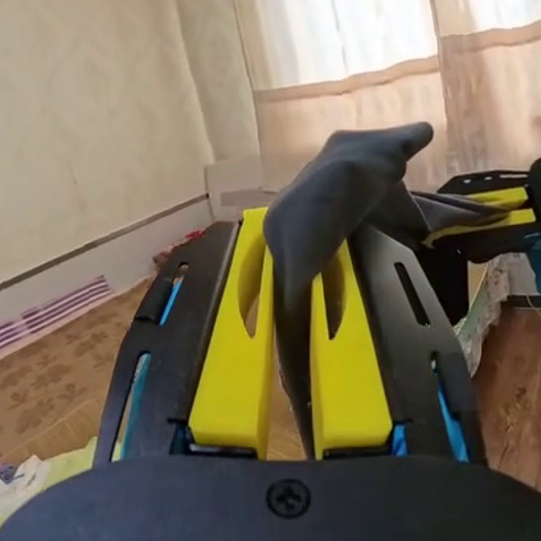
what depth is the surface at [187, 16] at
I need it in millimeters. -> It's 2166 millimeters away.
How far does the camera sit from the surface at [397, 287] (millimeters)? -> About 90 millimeters.
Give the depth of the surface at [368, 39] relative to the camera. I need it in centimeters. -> About 146 centimeters from the camera.
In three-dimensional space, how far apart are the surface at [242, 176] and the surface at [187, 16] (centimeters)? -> I get 123 centimeters.
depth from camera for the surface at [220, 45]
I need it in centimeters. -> Around 210 centimeters.
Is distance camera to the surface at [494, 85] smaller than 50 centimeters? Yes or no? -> No.
